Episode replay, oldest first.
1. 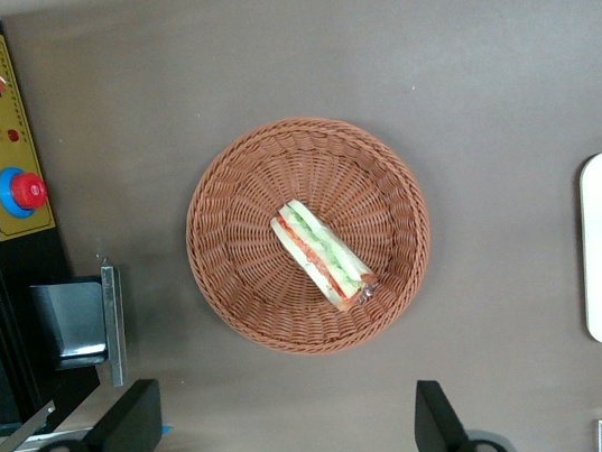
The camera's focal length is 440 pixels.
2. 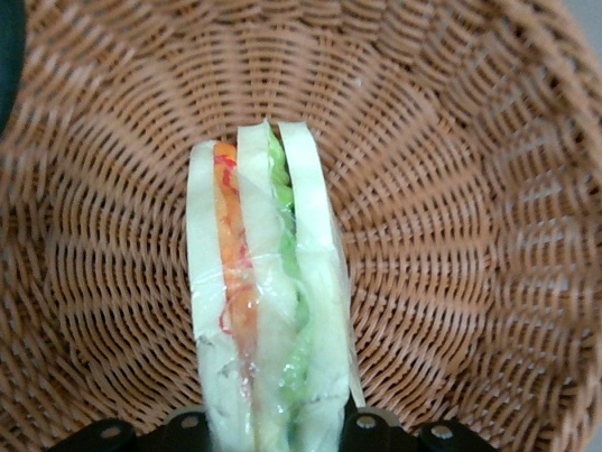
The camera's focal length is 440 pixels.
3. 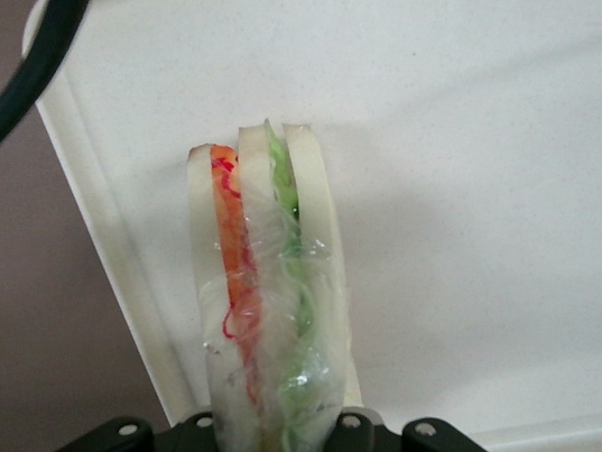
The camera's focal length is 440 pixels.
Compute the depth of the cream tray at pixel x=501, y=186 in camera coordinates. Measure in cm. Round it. Along the camera's viewing axis, the cream tray at pixel x=501, y=186 is 18 centimetres out.
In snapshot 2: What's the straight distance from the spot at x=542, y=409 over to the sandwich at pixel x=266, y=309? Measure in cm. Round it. Going straight from the spot at x=542, y=409 to the sandwich at pixel x=266, y=309 covers 13 centimetres.
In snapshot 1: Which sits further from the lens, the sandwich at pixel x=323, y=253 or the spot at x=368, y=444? Of the spot at x=368, y=444 and the sandwich at pixel x=323, y=253, the more remote from the camera is the spot at x=368, y=444.
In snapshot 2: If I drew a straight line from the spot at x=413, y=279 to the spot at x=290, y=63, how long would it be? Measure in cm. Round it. distance from the spot at x=413, y=279 to the spot at x=290, y=63 is roughly 11 centimetres
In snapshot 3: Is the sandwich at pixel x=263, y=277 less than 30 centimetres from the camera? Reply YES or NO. YES
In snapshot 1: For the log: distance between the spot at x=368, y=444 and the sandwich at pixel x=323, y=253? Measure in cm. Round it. The direct distance between the spot at x=368, y=444 and the sandwich at pixel x=323, y=253 works out to 35 centimetres.
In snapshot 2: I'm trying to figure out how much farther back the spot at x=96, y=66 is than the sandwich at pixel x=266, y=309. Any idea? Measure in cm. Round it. Depth-wise, the spot at x=96, y=66 exceeds the sandwich at pixel x=266, y=309 by 7 centimetres.
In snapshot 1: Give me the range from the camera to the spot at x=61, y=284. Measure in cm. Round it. The spot at x=61, y=284 appears at a camera distance of 53 centimetres.
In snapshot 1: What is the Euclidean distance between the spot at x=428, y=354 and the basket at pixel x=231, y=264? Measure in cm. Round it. The Euclidean distance from the spot at x=428, y=354 to the basket at pixel x=231, y=264 measures 30 centimetres.
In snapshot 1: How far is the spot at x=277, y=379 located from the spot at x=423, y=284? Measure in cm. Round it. distance from the spot at x=277, y=379 to the spot at x=423, y=284 is roughly 25 centimetres
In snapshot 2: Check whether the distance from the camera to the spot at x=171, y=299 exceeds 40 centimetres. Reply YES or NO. NO
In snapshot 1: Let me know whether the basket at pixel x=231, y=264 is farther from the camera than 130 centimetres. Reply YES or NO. NO
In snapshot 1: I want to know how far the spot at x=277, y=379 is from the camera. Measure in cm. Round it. The distance from the camera to the spot at x=277, y=379 is 63 centimetres.
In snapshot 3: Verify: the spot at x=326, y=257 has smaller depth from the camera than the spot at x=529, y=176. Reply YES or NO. YES
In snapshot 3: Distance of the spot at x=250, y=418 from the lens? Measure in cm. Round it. The estimated depth of the spot at x=250, y=418 from the camera is 11 centimetres.
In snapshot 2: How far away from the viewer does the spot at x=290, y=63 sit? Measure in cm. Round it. The spot at x=290, y=63 appears at a camera distance of 20 centimetres.
